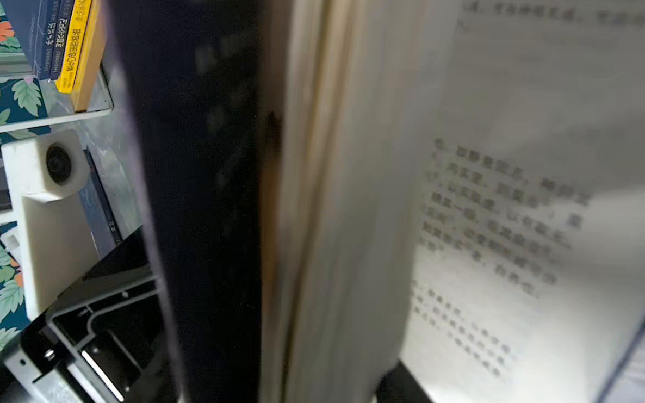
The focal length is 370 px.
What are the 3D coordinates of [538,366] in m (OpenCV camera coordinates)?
(0.063, 0.045, 0.127)

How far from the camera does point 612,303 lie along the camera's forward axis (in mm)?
109

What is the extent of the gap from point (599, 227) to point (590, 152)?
0.060 ft

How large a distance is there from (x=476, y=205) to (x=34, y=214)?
197mm

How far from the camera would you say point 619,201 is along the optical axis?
10.1 cm

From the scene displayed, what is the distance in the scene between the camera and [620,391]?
114 millimetres

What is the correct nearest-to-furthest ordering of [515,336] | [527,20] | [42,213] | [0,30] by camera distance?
1. [527,20]
2. [515,336]
3. [42,213]
4. [0,30]

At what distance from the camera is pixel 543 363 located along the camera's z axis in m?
0.126

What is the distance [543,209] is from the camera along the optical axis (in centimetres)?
11.3

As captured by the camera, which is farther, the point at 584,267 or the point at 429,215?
the point at 429,215

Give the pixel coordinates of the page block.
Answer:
[336, 183]

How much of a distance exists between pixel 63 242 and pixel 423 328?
0.182 metres

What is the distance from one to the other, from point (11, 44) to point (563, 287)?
2.930ft

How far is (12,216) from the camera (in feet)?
0.539

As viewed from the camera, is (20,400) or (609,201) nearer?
(609,201)

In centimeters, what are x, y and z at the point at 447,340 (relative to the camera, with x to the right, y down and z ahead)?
(4.4, 4.6, 14.7)

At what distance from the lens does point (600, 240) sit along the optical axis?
10.6cm

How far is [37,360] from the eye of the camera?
6.05 inches
